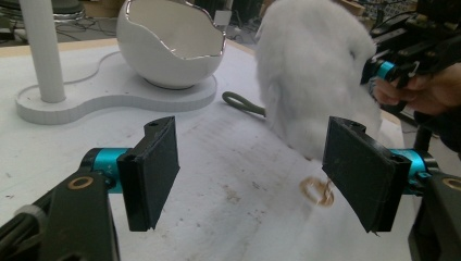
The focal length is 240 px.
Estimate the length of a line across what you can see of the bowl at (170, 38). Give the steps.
Physical span ≈ 13.2 cm
Opposite edges: (119, 44), (224, 44)
Span in pixels = 224 - 119 = 105 px
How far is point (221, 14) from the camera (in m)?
2.049
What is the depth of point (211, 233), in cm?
18.2
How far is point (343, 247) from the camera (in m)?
0.204
